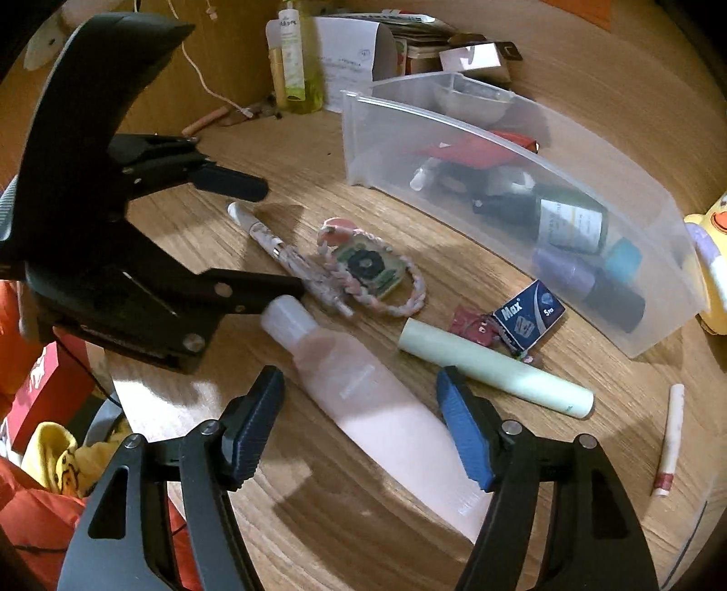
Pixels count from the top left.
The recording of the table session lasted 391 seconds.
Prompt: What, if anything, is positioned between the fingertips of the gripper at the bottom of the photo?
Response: A pale pink tube with a whitish cap

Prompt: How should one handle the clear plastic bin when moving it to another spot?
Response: Keep it level and support both ends

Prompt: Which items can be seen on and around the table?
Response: Pink tube, pale green stick, patterned pen, braided loop, small blue box, clear plastic bin, papers, bottle, black grippers

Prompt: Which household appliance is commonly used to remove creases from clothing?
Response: An iron

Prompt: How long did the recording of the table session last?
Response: 391 seconds

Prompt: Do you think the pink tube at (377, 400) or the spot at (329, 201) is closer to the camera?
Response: The pink tube at (377, 400) is closer.

